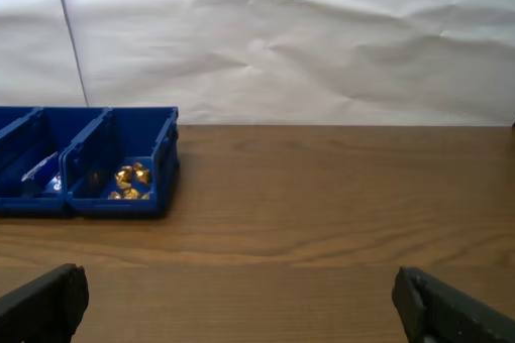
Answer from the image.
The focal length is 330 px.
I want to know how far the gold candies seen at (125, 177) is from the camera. 15.5 inches
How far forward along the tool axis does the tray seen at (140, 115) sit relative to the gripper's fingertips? 12.8 inches
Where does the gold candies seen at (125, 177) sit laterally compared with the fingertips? left 6.3 inches
